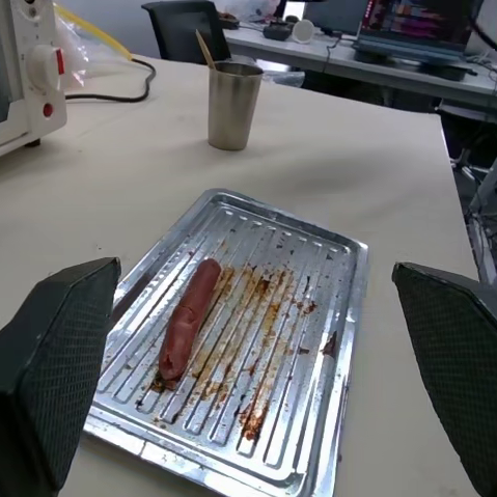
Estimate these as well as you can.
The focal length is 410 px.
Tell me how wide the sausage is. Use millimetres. 18
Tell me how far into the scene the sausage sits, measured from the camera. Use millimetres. 237
